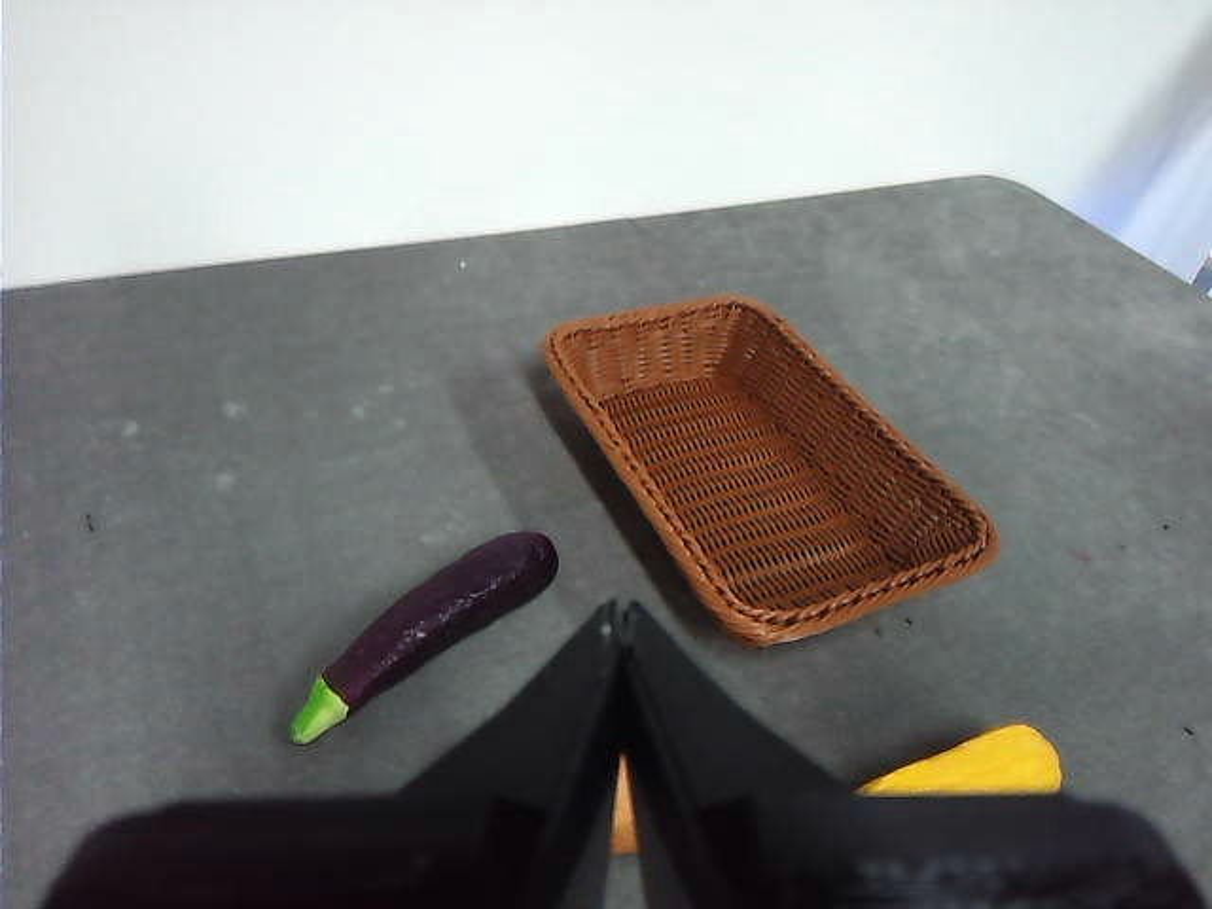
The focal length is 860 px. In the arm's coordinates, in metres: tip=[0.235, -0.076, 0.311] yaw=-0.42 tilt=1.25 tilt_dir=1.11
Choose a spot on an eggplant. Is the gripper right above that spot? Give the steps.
Eggplant: pixel (421, 614)
Going straight down, the gripper lands: below the picture
Offset right in the picture ≈ -0.077 m
Offset up in the picture ≈ 0.214 m
Picture right, in the arm's axes = (cos(yaw), sin(yaw)) = (cos(-0.42), sin(-0.42)) = (0.913, -0.408)
Picture up, in the arm's axes = (-sin(yaw), cos(yaw)) = (0.408, 0.913)
Move = offset right × picture right + offset up × picture up = -0.077 × (0.913, -0.408) + 0.214 × (0.408, 0.913) = (0.017, 0.227) m
New position = tip + move = (0.235, -0.076) + (0.017, 0.227) = (0.252, 0.151) m
Distance to move = √(0.017² + 0.227²) = 0.228 m
Lined up (within 0.02 m)? 0.228 ≥ 0.02, so no
